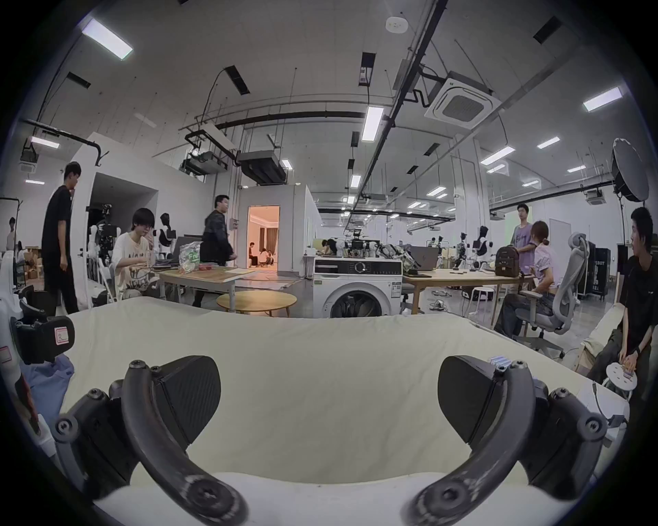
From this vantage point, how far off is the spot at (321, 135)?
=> 6.14 m.
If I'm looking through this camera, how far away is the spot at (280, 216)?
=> 6.07 m.
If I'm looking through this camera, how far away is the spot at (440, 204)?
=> 7.52 m.
